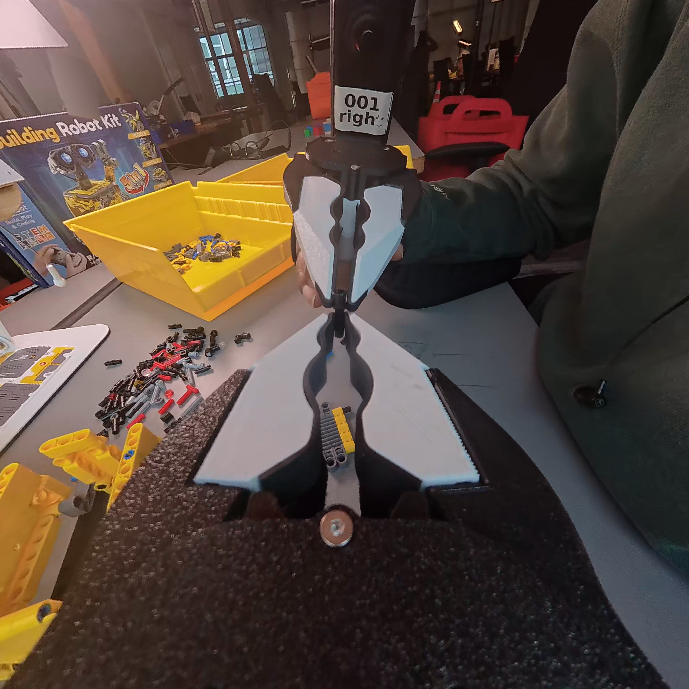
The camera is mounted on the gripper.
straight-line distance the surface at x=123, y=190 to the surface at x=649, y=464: 0.816 meters.
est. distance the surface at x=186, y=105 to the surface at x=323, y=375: 4.951 meters.
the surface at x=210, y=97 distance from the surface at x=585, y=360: 5.502 meters.
